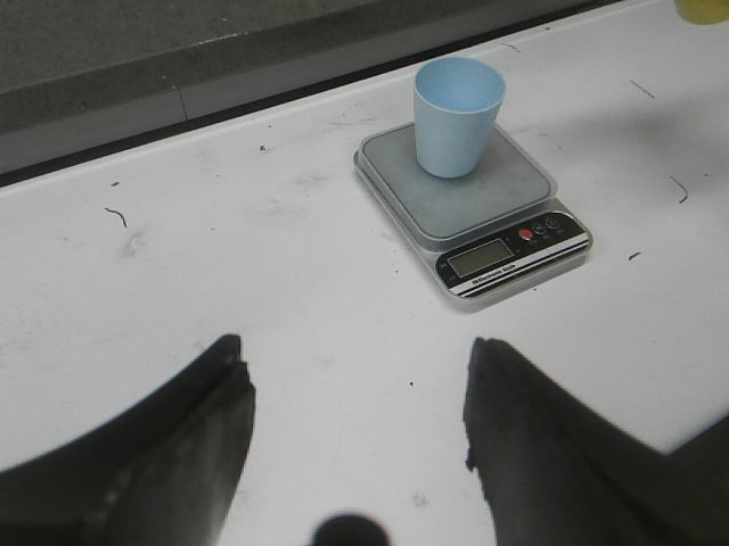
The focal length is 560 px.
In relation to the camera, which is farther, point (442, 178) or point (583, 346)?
point (442, 178)

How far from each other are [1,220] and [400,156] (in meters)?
0.369

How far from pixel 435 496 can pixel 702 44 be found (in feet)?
2.194

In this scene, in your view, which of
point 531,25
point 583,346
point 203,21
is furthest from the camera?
point 531,25

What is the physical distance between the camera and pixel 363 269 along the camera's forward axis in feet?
1.588

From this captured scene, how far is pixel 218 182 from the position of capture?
549 millimetres

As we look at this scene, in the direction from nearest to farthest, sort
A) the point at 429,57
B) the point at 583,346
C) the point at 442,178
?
the point at 583,346, the point at 442,178, the point at 429,57

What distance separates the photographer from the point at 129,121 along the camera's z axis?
561 millimetres

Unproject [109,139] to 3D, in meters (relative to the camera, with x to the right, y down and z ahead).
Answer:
(-0.258, -0.109, 0.568)

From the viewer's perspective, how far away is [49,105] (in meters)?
0.507

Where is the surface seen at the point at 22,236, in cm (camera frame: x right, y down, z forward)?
(-30.5, -1.0, 50.2)

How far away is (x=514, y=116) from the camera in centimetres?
62.2

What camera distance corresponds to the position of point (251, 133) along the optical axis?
0.597 m

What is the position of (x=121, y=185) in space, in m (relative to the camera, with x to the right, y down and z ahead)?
(-0.236, -0.060, 0.544)

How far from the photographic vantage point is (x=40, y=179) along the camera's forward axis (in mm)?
548

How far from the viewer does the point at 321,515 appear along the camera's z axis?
0.357 metres

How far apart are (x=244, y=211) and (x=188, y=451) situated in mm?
455

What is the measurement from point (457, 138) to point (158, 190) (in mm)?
289

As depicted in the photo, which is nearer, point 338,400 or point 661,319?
point 338,400

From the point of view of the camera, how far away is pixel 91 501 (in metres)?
0.063

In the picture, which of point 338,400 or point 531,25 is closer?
point 338,400

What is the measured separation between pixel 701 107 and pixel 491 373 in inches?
26.08

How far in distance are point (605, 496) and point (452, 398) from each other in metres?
0.349
